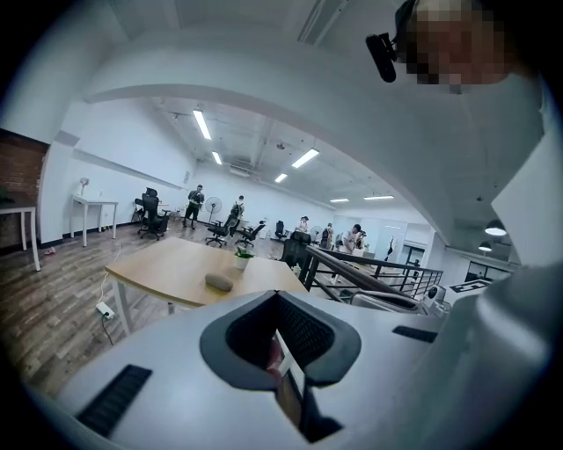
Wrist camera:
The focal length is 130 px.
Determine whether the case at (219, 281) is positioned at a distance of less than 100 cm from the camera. yes
